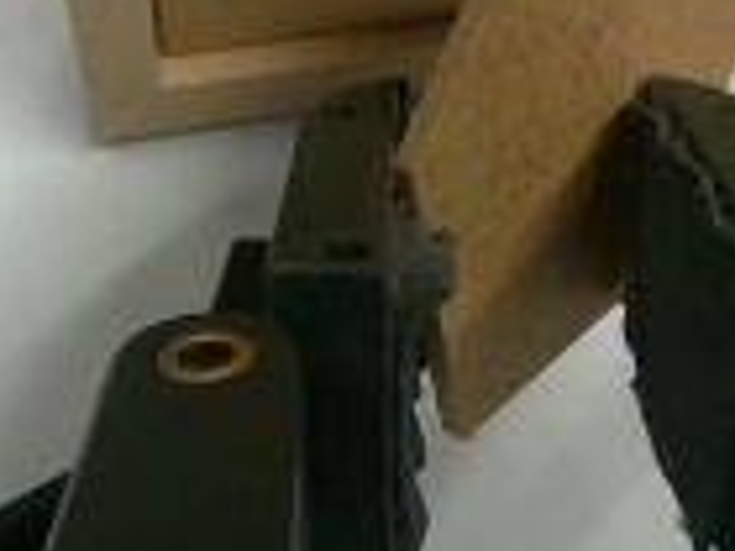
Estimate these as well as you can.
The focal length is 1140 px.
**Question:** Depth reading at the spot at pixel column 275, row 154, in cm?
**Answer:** 15.1 centimetres

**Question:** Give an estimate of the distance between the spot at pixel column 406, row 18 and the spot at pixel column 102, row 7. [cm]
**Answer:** 3.8 centimetres

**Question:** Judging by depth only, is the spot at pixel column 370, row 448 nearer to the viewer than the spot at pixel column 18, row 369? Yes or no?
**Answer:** yes

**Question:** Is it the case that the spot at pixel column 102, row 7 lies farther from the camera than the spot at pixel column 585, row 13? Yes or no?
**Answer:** yes

